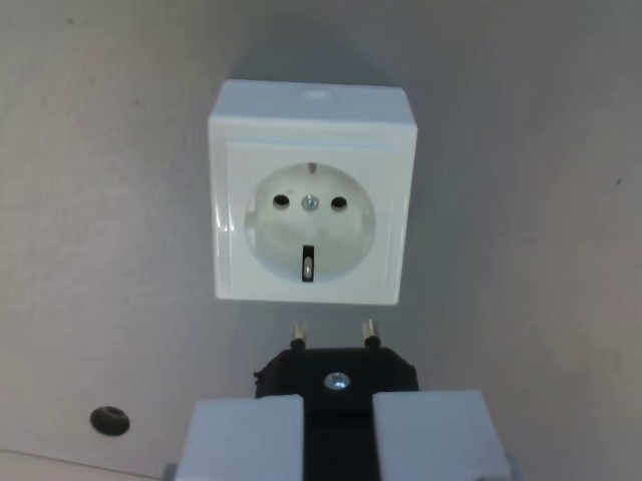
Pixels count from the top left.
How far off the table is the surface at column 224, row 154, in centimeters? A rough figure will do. 5
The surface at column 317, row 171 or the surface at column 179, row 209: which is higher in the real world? surface at column 317, row 171
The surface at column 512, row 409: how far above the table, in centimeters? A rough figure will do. 0
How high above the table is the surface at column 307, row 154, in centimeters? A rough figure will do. 5
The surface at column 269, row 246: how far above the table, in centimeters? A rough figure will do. 4
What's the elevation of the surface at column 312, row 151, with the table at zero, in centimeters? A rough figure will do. 5
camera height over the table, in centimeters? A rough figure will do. 22
